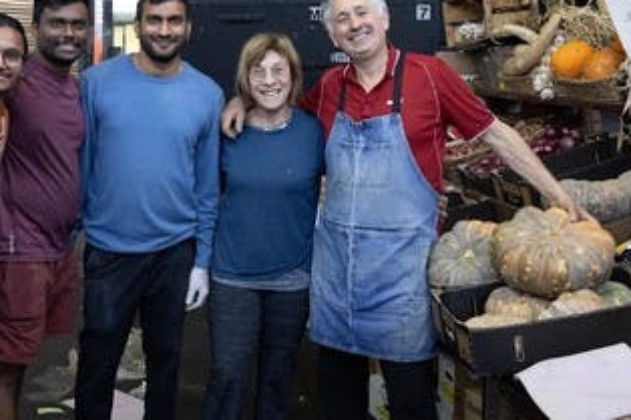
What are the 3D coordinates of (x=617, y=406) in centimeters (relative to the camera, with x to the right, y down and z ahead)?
(74, 48, 255)

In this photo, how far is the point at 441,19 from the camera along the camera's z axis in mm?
5939

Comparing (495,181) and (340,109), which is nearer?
(340,109)

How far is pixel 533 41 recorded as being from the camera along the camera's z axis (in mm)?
4830

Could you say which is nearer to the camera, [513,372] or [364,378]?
[513,372]

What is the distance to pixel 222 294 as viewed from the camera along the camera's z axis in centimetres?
359

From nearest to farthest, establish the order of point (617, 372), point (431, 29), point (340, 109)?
point (617, 372)
point (340, 109)
point (431, 29)

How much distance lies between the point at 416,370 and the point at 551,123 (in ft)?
8.20

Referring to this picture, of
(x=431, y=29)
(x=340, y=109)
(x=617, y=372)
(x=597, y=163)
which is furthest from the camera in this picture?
(x=431, y=29)

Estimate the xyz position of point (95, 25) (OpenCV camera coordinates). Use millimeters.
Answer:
(-2124, -1788, 10071)

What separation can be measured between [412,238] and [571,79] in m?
1.58

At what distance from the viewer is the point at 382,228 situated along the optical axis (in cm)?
324

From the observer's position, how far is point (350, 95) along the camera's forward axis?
11.0 feet

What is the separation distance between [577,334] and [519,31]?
2.53 m

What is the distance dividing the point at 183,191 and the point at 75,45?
63cm

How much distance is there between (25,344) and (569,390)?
1.86 meters

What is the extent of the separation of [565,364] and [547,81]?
224cm

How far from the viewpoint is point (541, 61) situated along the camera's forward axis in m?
4.81

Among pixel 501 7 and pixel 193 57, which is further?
pixel 193 57

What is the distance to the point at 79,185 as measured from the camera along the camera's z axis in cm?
361

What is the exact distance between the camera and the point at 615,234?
150 inches

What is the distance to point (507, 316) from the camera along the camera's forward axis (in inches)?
116

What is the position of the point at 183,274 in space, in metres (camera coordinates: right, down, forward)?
(-0.47, 0.23, 3.75)
